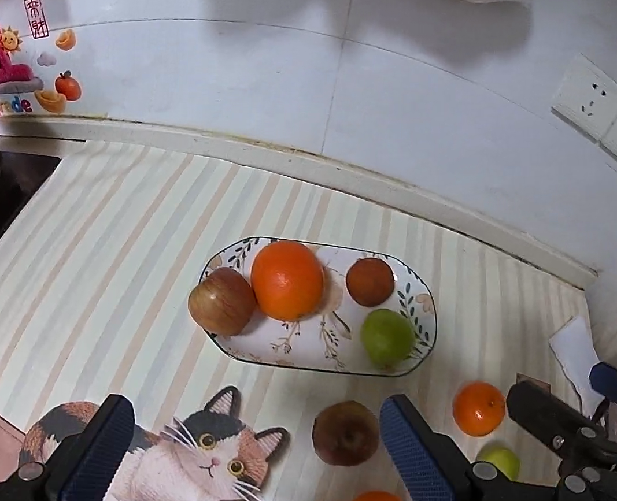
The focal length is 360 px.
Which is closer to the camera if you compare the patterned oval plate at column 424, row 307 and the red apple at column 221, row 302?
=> The red apple
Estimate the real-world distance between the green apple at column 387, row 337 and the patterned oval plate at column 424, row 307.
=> Approximately 94 millimetres
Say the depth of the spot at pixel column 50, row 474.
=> Approximately 54 millimetres
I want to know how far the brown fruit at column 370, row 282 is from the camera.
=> Approximately 385 millimetres
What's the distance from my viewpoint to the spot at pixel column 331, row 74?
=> Approximately 407 millimetres
